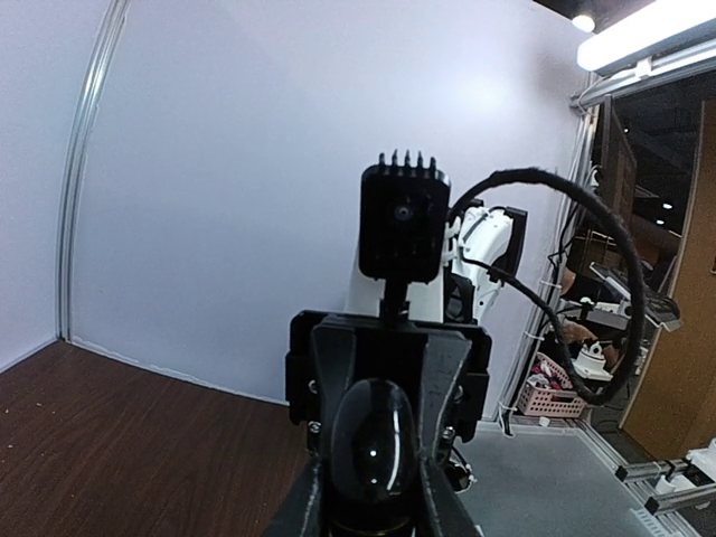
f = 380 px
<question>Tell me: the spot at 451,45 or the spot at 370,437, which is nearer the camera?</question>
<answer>spot at 370,437</answer>
